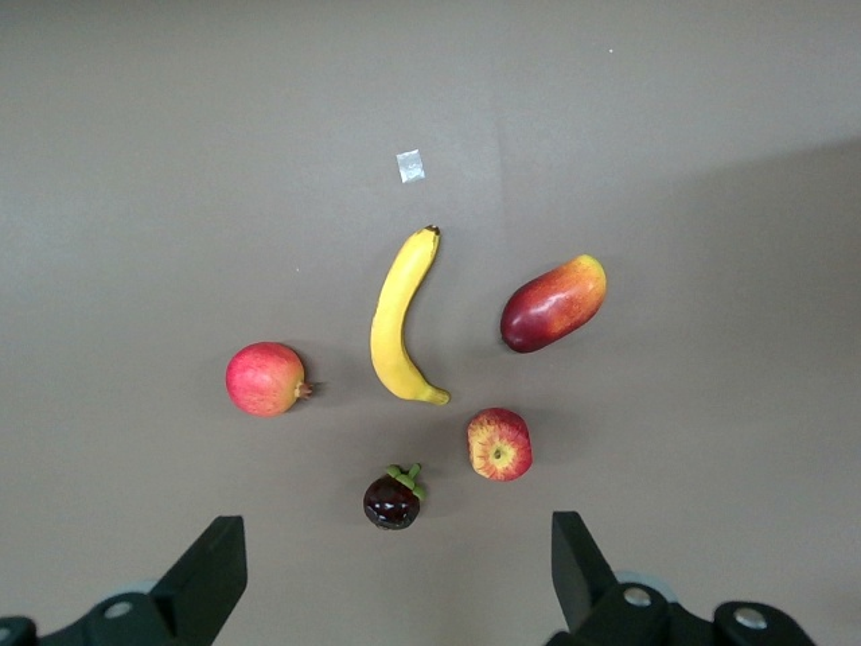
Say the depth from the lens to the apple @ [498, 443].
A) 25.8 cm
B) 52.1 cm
B
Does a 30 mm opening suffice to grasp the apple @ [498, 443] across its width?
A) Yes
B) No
B
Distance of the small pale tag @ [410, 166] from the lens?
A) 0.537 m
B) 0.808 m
A
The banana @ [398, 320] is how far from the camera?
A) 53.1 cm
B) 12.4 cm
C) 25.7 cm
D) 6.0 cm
A
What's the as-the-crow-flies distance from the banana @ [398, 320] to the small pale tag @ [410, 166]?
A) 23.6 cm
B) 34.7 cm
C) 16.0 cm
C
